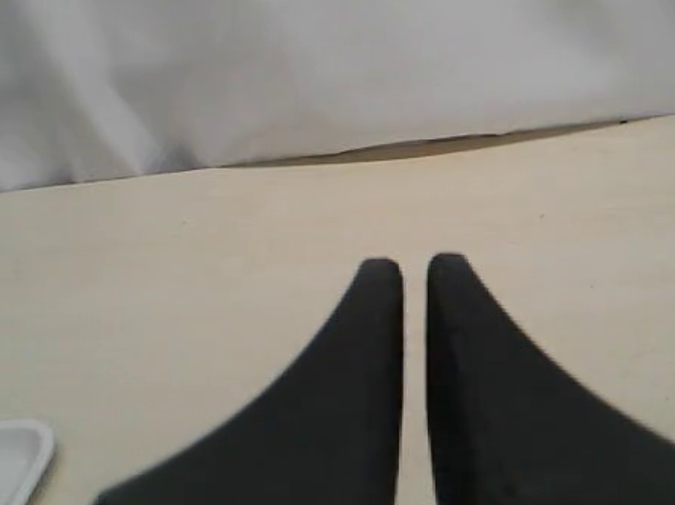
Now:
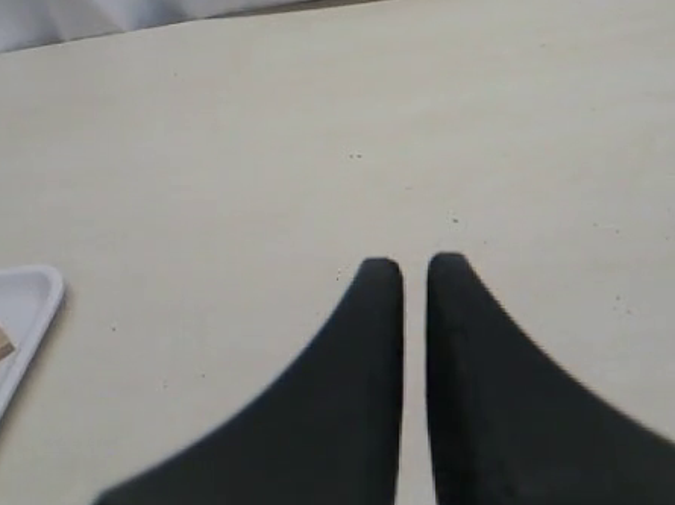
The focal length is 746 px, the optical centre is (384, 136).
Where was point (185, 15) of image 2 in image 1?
[198, 164]
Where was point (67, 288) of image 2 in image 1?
[58, 447]
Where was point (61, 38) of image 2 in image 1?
[75, 180]
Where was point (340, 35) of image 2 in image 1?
[346, 191]
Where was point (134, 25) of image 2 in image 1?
[148, 170]
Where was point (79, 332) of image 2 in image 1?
[65, 497]
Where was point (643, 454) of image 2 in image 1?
on the gripper
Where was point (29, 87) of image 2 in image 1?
[37, 226]
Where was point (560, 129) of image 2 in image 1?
[559, 304]
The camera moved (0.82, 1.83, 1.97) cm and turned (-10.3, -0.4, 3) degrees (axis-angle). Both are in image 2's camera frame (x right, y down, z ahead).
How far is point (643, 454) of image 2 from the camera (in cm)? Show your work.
In image 1: it moves with the camera, so can't triangulate
Depth ≈ 6.2 cm
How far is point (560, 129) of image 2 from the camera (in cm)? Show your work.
In image 1: (559, 304)
Lens distortion: small
Corrected for the turn = (559, 304) rotated by (10.3, 0.4, -3) degrees = (565, 158)
Disparity in y = 158 - 129 = 29 px
Pixels from centre = 158 - 136 = 22 px
Depth = (focal length × move down - pixels from centre × move ahead) / disparity = (746 × 1.83 - 22 × 1.97) / 29 = (1365.18 - 43.34) / 29 = 1321.84 / 29 = 45.6 cm
